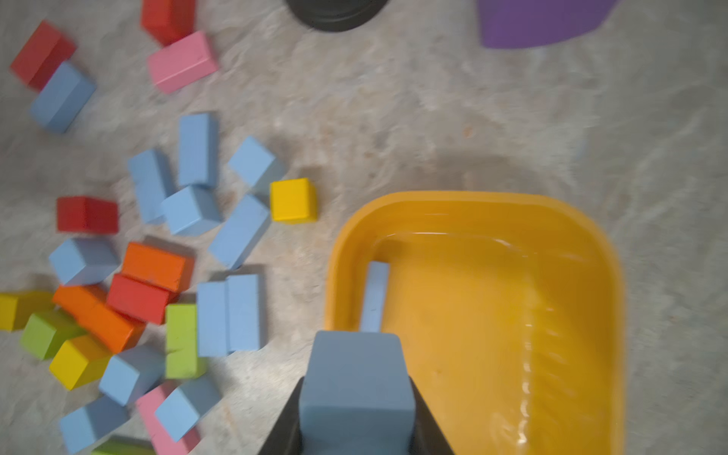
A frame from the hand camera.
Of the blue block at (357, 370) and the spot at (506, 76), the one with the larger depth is the spot at (506, 76).
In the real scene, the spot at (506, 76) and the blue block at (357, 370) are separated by 25.3 cm, point to point.
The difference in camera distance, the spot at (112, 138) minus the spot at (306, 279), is 3.8 cm.
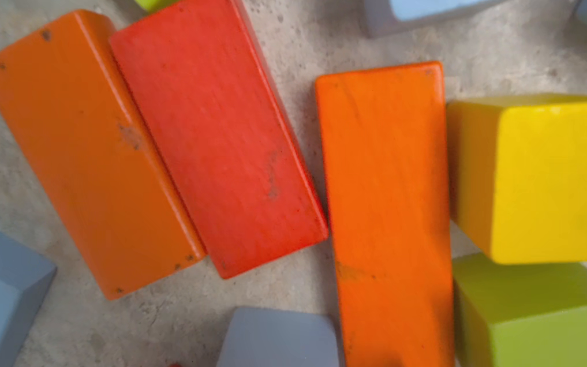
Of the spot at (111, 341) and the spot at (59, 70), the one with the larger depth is the spot at (111, 341).
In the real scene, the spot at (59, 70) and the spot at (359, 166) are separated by 6.9 cm, point to point.
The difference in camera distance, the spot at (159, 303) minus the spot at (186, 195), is 2.5 cm.
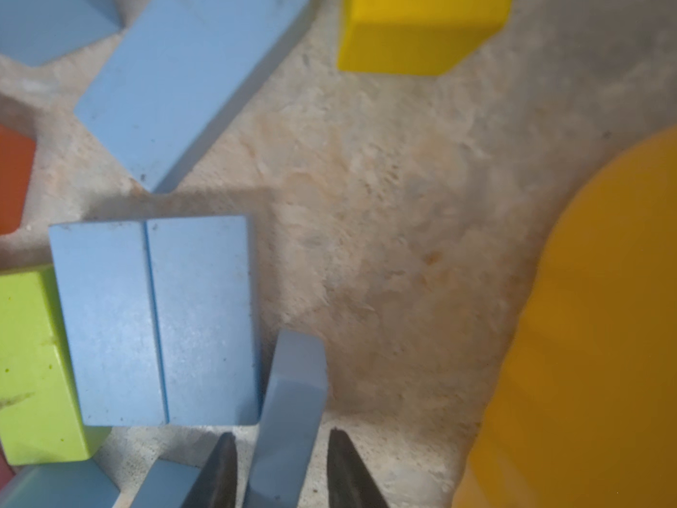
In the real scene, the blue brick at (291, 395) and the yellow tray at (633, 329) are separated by 7.0 cm, point to point.
